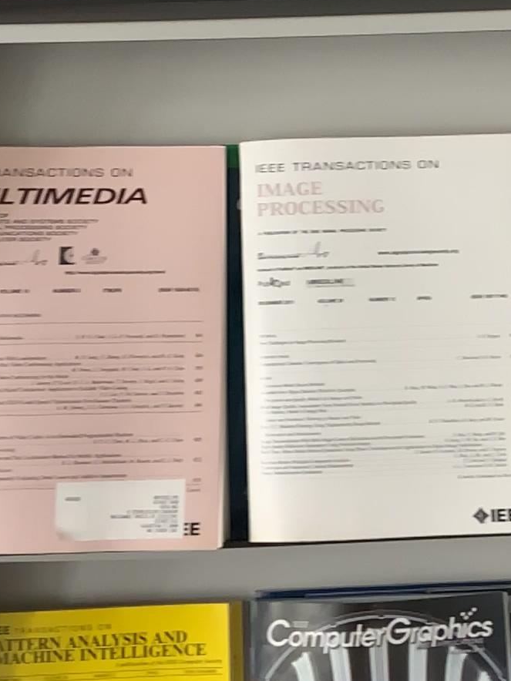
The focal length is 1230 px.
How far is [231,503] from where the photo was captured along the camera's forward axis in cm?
88

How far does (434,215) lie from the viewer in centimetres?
86

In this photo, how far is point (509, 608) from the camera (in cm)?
100

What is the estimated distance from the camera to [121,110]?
900 mm

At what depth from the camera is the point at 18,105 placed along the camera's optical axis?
0.91 m

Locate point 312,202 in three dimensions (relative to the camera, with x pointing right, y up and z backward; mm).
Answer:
(39, 96, -859)

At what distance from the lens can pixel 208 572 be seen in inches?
41.2

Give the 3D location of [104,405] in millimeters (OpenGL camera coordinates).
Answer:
(-103, -43, -868)

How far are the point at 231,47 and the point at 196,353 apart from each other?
227mm

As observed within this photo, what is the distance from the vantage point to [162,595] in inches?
41.1

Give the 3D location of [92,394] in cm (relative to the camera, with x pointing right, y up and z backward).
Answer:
(-11, -4, -87)

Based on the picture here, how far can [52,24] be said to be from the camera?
2.50ft

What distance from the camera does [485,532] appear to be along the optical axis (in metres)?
0.87
